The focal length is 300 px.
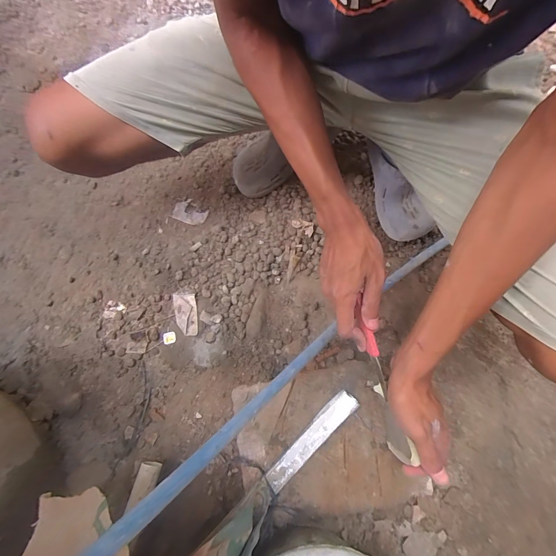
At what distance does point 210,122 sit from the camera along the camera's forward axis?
439 millimetres

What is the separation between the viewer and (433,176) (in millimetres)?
389

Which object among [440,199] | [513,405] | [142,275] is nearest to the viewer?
[440,199]

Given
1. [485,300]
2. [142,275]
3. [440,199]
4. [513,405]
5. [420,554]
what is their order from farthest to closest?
[142,275] → [513,405] → [420,554] → [440,199] → [485,300]

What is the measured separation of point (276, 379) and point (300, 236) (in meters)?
0.33

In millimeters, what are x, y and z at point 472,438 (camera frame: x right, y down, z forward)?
(324, 267, 498)

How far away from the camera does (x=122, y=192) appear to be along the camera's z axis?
71.9cm

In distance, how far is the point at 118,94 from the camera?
395 millimetres

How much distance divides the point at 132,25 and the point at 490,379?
1262 mm

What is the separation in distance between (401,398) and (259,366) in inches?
11.10

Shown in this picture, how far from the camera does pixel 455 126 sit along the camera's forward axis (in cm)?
36.3

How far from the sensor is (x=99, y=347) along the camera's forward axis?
629 mm

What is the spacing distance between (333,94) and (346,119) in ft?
0.20

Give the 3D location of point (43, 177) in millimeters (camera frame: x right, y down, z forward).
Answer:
(-606, -260, 775)

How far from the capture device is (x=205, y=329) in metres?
0.61

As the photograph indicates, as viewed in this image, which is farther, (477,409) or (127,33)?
(127,33)

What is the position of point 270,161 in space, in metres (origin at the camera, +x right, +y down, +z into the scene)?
(-0.015, -0.247, 0.638)

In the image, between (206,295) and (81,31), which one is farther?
(81,31)

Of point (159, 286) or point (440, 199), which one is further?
point (159, 286)

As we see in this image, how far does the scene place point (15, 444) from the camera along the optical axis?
19.11 inches

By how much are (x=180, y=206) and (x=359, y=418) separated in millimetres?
564

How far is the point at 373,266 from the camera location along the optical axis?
357 millimetres

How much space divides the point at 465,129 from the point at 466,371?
0.40 meters
